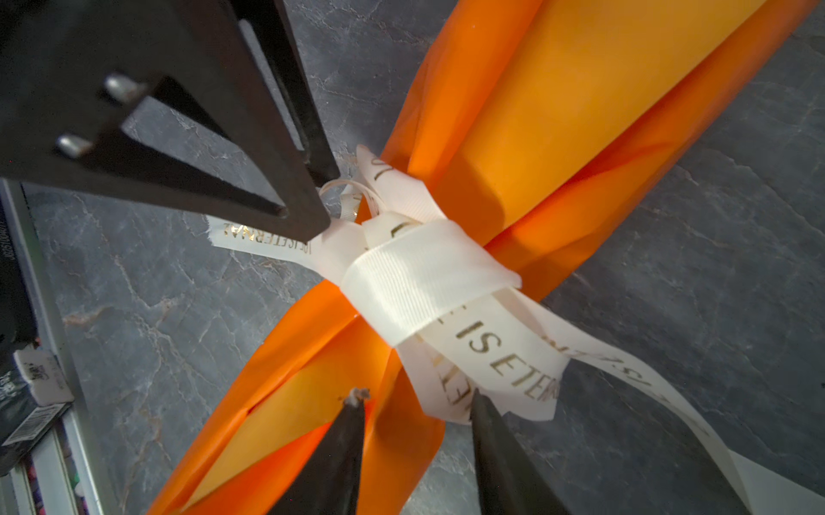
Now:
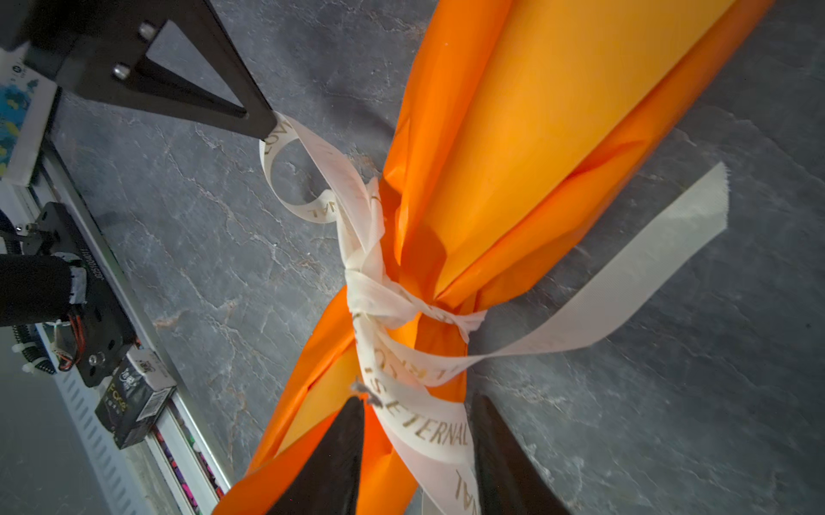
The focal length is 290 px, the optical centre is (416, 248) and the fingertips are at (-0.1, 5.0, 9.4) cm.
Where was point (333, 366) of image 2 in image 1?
[286, 384]
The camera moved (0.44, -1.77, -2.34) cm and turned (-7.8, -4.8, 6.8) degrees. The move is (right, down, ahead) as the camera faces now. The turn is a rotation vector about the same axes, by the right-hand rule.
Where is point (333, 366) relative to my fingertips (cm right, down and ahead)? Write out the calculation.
Match in image 1: (286, 384)
Lens distortion: small
Without the rotation = (286, 384) rotated by (7.8, 4.8, -6.8) degrees = (333, 347)
Parallax in y = 347 - 366 = -19 px
Pixels from centre = 347 - 248 = 99 px
Depth = (focal length · move down - pixels from centre · move ahead) / parallax = (290 · (-1.77) - 99 · (-2.34)) / (-19) = (-513.3 - (-231.66)) / (-19) = -281.64 / (-19) = 14.8 cm
Right of the camera ≈ -4.3 cm
Down from the camera ≈ 5.7 cm
Offset = (right, down, depth) - fingertips = (-4.3, 5.7, 14.8) - (-0.1, 5.0, 9.4) = (-4.2, 0.7, 5.4) cm
Is that point where the fingertips would close? no
